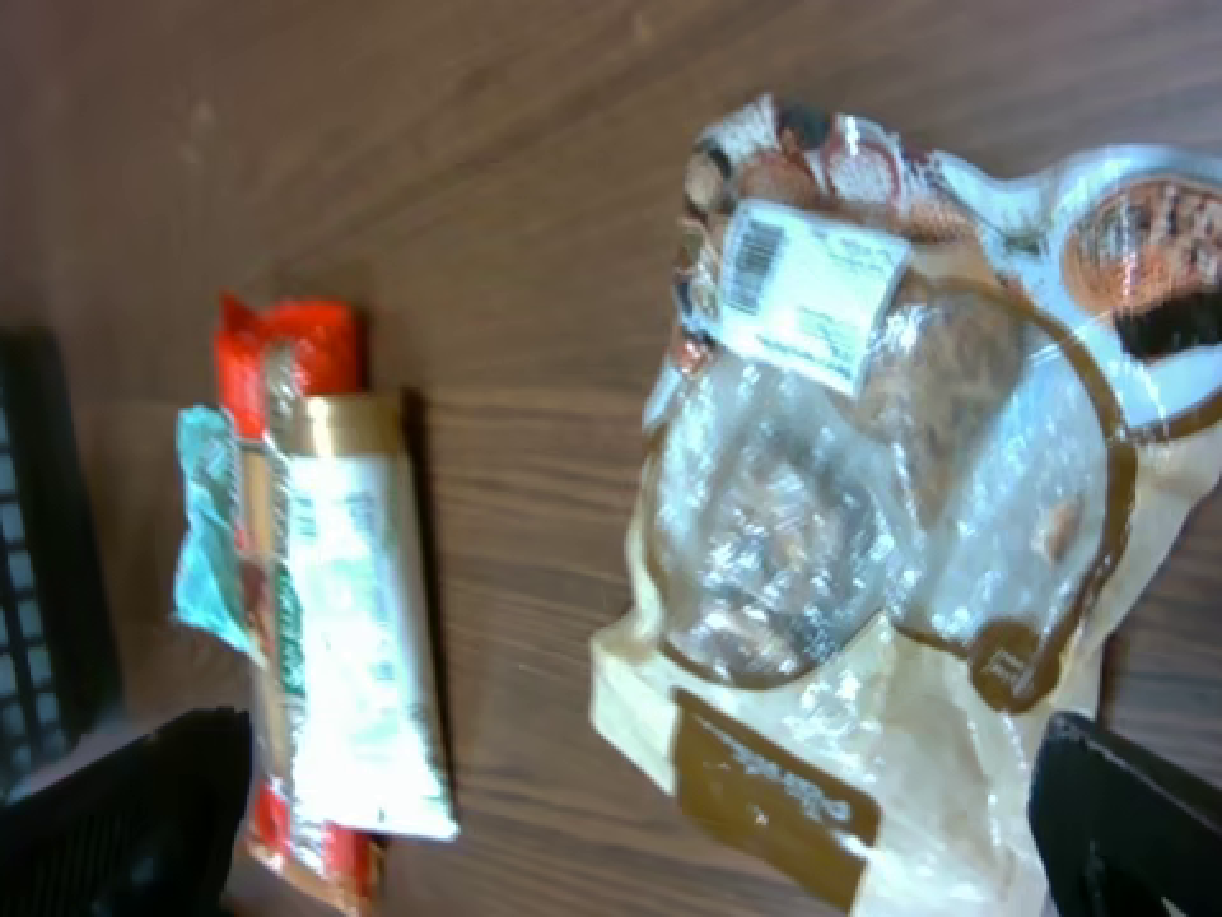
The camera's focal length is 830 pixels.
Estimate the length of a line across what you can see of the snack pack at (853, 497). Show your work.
Physical span ≈ 14.0 cm
Opposite edges: (648, 457), (1162, 559)
Span in pixels = √((1162 - 648)² + (559 - 457)²) = 524 px
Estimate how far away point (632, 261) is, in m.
0.282
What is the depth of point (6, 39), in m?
0.636
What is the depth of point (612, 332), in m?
0.291
